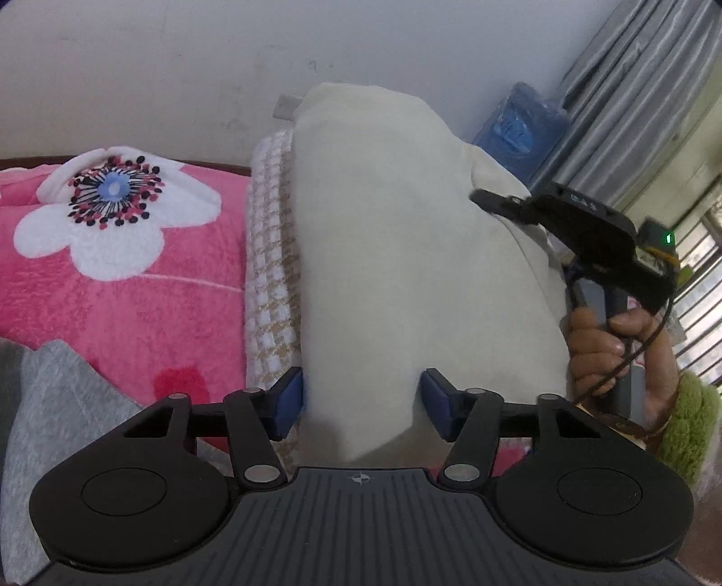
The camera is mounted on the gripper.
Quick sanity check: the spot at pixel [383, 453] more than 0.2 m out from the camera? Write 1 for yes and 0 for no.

0

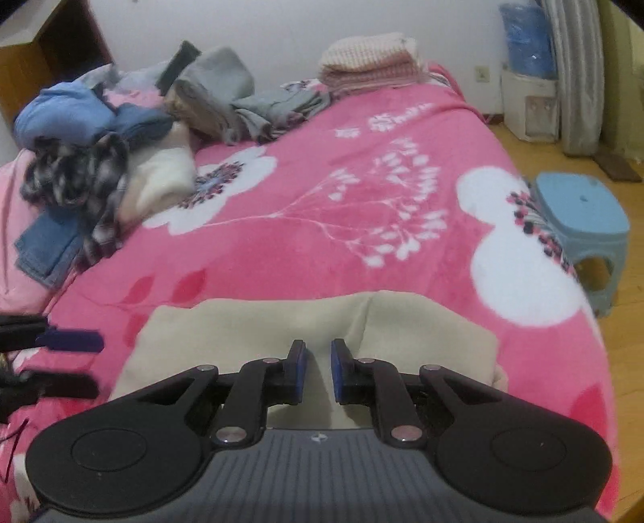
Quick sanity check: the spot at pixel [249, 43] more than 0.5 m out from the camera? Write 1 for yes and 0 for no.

1

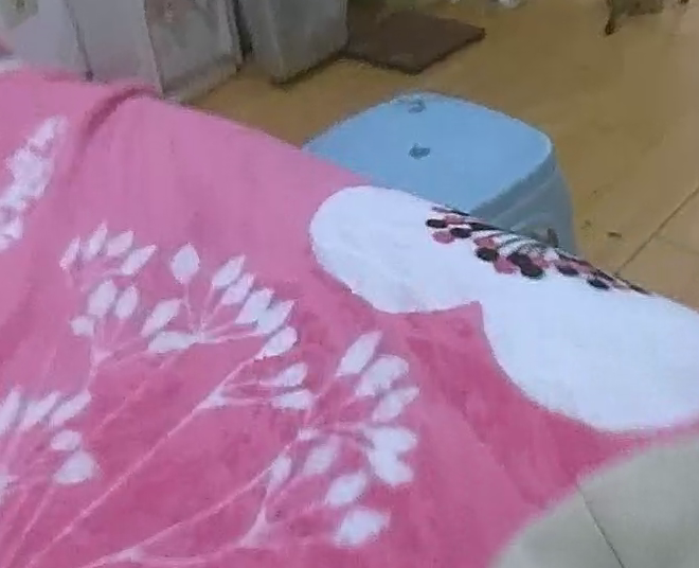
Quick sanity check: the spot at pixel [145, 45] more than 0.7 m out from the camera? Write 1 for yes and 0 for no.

1

